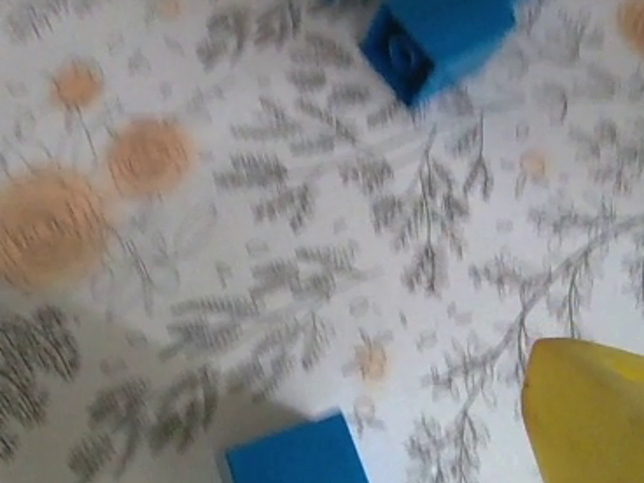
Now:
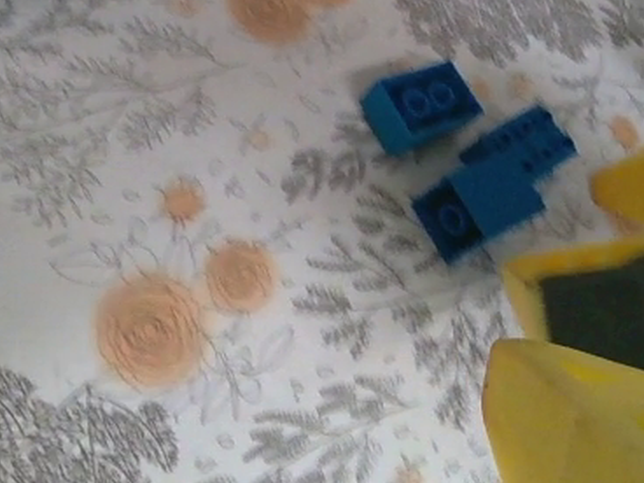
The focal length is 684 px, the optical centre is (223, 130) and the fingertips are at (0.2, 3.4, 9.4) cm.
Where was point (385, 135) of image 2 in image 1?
out of view
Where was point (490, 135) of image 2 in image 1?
out of view
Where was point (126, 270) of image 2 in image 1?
[13, 168]
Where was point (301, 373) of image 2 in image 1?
[229, 254]
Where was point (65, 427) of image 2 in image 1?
out of view
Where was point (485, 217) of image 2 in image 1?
[437, 44]
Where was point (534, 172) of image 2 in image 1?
out of view
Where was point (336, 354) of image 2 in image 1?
[272, 228]
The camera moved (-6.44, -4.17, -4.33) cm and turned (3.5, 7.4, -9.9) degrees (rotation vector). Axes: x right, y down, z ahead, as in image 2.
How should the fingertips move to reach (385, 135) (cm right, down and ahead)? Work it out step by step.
Match in image 1: out of view, so can't triangulate
Depth ≈ 31.8 cm
Right of the camera = (x − centre x) × depth / focal length = (385 − 223) × 31.8 / 684 = 7.5 cm
Down from the camera = (y − centre y) × depth / focal length = (135 − 130) × 31.8 / 684 = 0.2 cm
Offset = (right, down, depth) − fingertips = (7.5, 0.2, 31.8) − (0.2, 3.4, 9.4) = (7.3, -3.2, 22.4) cm
Is that point where the fingertips would close? no
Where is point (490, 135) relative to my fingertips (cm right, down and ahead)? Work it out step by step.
Match in image 1: out of view, so can't triangulate
Depth ≈ 32.1 cm
Right of the camera = (x − centre x) × depth / focal length = (490 − 223) × 32.1 / 684 = 12.5 cm
Down from the camera = (y − centre y) × depth / focal length = (135 − 130) × 32.1 / 684 = 0.2 cm
Offset = (right, down, depth) − fingertips = (12.5, 0.2, 32.1) − (0.2, 3.4, 9.4) = (12.3, -3.2, 22.7) cm
Is that point where the fingertips would close? no
